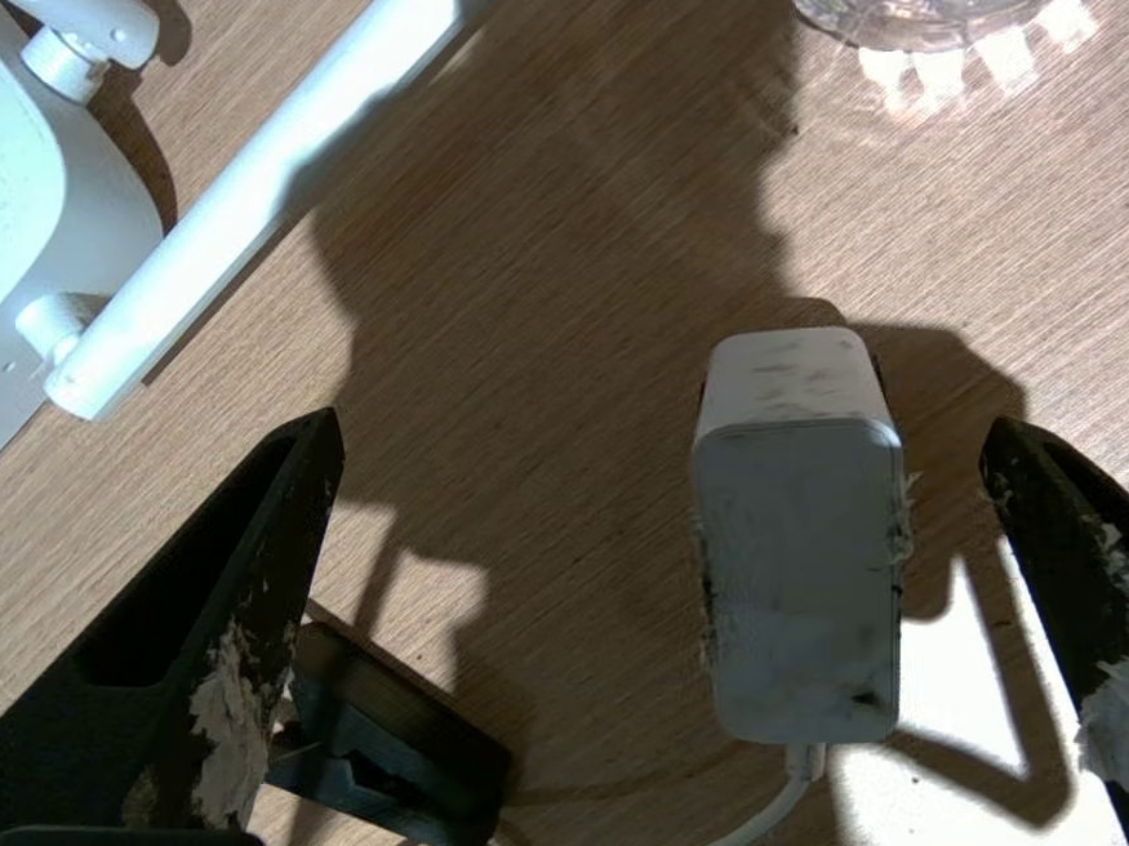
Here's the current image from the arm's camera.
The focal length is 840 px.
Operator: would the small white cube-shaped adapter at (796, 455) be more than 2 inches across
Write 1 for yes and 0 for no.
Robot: 0
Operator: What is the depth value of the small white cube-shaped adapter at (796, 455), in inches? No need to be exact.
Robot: 4 inches.
